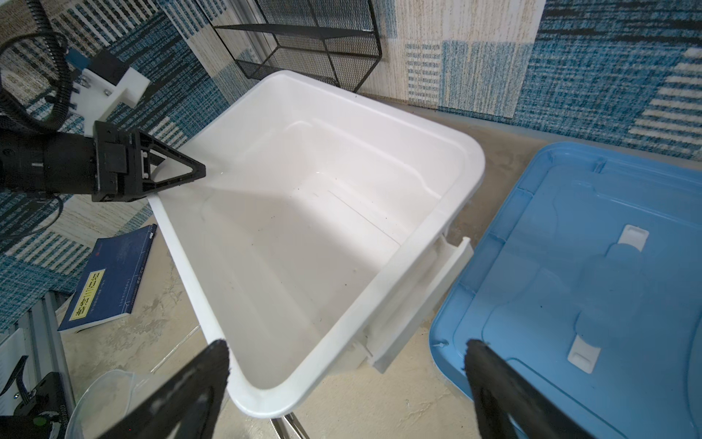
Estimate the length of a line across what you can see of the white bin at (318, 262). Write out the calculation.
True span ≈ 25.3 cm
Opposite edges: (184, 284), (484, 157)
Span in pixels = √((484 - 184)² + (284 - 157)²) = 326 px
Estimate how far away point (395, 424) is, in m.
0.26
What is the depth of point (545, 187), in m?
0.33
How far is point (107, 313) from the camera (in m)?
0.44
